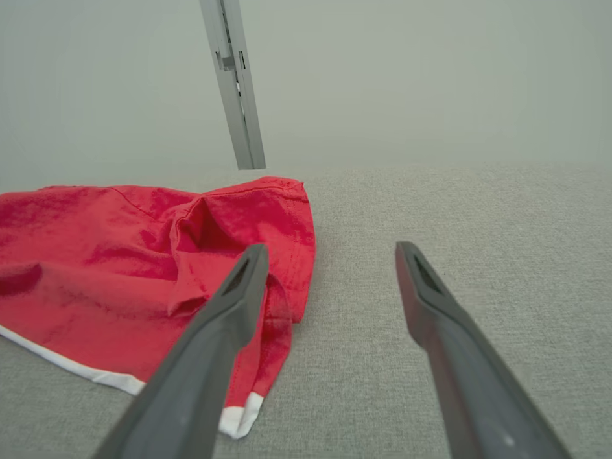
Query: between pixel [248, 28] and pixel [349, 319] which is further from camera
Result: Pixel [248, 28].
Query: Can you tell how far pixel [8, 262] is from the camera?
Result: 9.9 inches.
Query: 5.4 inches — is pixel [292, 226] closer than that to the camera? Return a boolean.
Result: False
